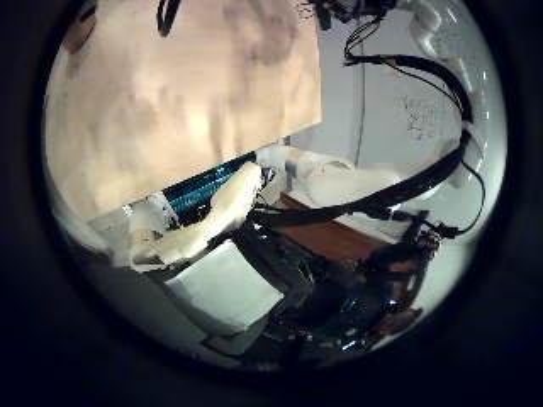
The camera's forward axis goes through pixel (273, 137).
Input: Checking: how far is the spot at pixel [160, 124] from my camera right now?
Output: 212 mm
Input: distance from camera to the spot at pixel [379, 97]?
Output: 775 mm
Input: Say whether the spot at pixel [311, 100] is located less than 300 mm from the camera that shot this. True or false?
Output: False
